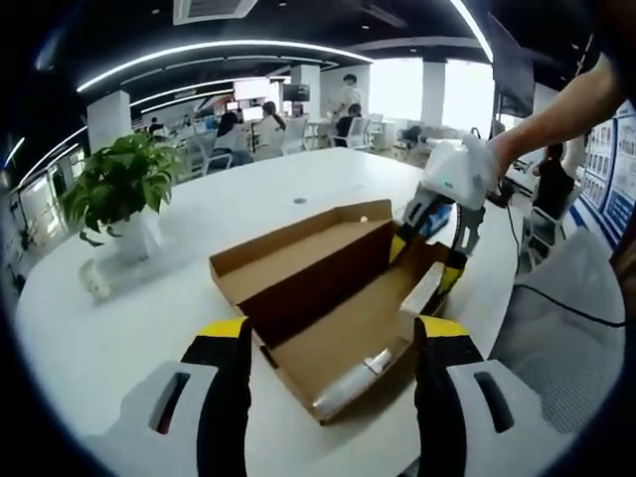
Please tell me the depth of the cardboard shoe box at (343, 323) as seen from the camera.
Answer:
11.2in
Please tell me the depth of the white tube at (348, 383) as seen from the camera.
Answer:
7.4in
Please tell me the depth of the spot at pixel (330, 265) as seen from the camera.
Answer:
11.5in
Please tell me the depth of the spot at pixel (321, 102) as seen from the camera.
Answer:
239.7in
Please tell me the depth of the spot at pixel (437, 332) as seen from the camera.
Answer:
3.3in
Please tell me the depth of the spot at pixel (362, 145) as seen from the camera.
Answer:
119.3in
